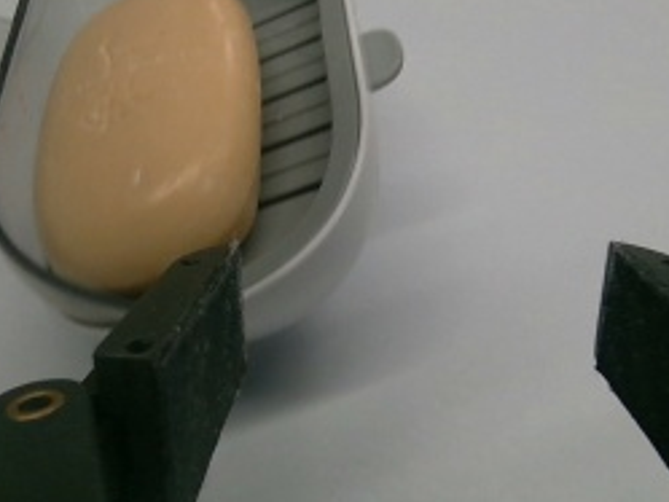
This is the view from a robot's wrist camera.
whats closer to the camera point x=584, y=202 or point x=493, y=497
point x=493, y=497

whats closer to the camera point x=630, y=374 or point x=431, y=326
point x=630, y=374

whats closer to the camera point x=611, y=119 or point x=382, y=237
point x=382, y=237

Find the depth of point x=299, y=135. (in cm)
approx. 14.6 centimeters

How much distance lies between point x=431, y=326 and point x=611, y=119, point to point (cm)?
approx. 11.8 centimeters

